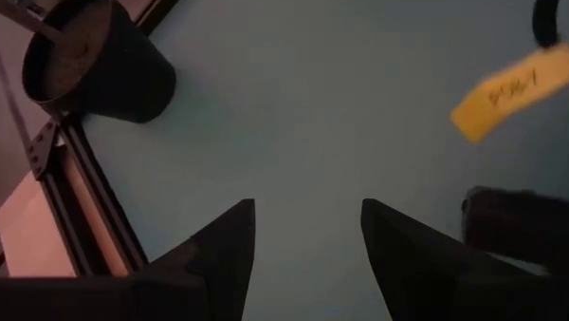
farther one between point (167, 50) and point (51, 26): point (167, 50)
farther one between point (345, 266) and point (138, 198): point (138, 198)
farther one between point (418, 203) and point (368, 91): point (368, 91)
